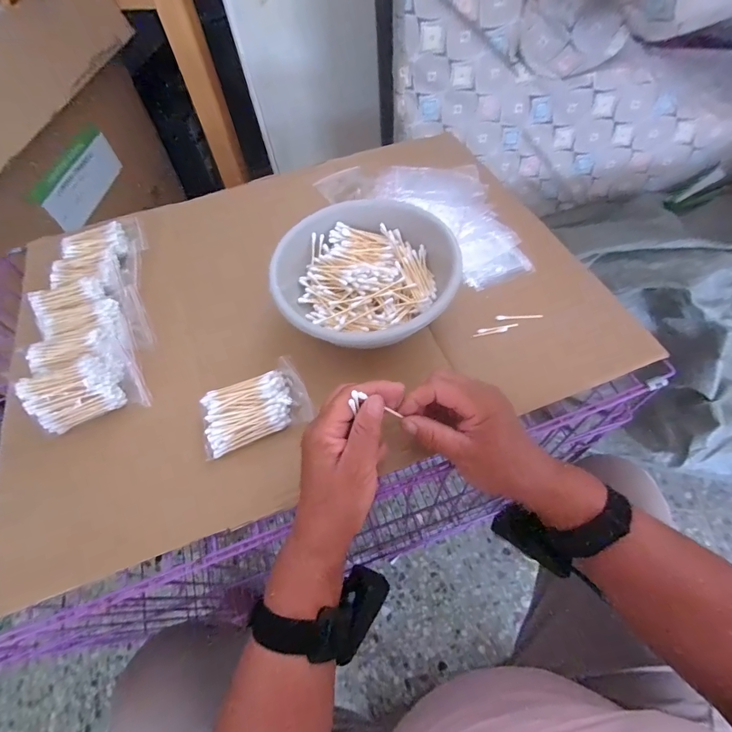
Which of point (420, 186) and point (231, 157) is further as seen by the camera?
point (231, 157)

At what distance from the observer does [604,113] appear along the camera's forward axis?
0.682 metres

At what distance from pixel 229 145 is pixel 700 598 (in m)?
1.382

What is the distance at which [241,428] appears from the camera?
1.171ft

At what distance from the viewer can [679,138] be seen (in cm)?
70.2

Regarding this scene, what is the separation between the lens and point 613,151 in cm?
73.9

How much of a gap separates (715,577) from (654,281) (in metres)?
0.520

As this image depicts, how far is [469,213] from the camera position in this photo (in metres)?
0.490

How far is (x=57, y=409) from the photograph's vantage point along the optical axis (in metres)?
0.372

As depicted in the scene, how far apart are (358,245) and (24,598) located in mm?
475

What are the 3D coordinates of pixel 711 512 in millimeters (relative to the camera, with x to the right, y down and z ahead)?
(775, 328, 868)

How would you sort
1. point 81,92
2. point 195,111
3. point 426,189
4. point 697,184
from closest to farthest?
point 426,189 → point 697,184 → point 81,92 → point 195,111

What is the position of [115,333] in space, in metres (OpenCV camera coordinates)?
(-0.269, -0.035, 0.417)

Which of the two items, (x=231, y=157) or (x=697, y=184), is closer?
(x=697, y=184)

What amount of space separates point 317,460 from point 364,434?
4.0 centimetres

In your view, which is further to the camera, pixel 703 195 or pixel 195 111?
pixel 195 111

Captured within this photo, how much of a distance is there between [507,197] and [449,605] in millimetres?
764

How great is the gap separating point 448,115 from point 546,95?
6.46 inches

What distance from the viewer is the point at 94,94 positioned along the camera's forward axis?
90.2cm

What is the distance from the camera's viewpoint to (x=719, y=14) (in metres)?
0.454

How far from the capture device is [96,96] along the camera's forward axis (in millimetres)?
910

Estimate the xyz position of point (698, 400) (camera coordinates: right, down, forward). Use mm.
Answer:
(581, 60, 676)

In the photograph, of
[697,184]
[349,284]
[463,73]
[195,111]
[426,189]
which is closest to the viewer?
[349,284]
